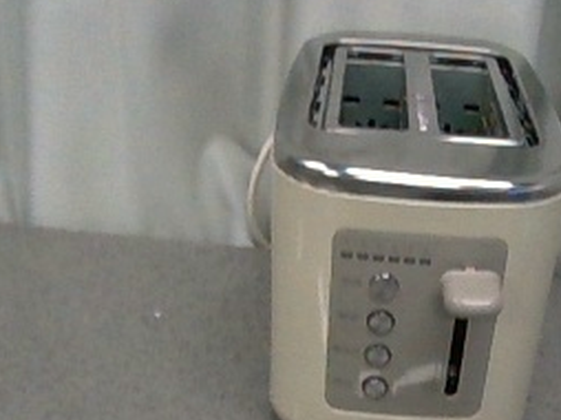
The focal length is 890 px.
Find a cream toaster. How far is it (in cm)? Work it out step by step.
Location: (363, 189)
Opposite edges: (272, 239), (554, 253)
Apparent size = √((554 - 272)² + (253 - 239)²) = 282 px
Physical size ≈ 14.2 cm
Distance from the camera = focal length × physical size / apparent size = 890 × 14.2 / 282 = 44.8 cm
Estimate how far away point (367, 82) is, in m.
0.544
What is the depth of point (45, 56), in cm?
66.2
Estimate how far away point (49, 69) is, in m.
0.668
